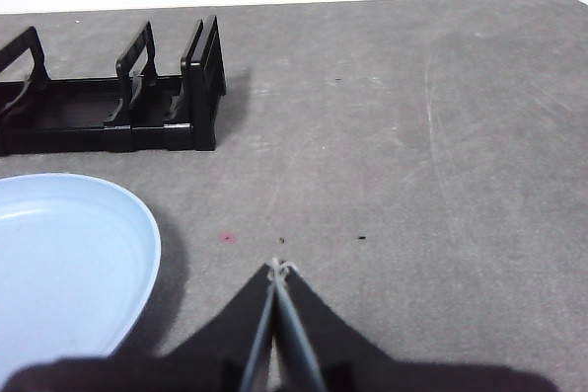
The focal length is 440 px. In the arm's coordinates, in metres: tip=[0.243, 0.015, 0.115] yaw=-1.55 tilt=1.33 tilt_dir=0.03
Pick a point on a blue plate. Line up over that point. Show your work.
Blue plate: pixel (40, 269)
Where the gripper would land: below the picture
Gap right in the picture ≈ -0.153 m
Gap up in the picture ≈ 0.106 m
Picture right, in the arm's axes = (cos(yaw), sin(yaw)) = (cos(-1.55), sin(-1.55)) = (0.021, -1.000)
Picture up, in the arm's axes = (-sin(yaw), cos(yaw)) = (1.000, 0.021)
Move = gap right × picture right + gap up × picture up = -0.153 × (0.021, -1.000) + 0.106 × (1.000, 0.021) = (0.103, 0.155) m
Target = tip + move = (0.243, 0.015) + (0.103, 0.155) = (0.346, 0.170) m
Length of the move = √(0.103² + 0.155²) = 0.186 m
Lined up before moving (within 0.02 m)? 0.186 ≥ 0.02, so no
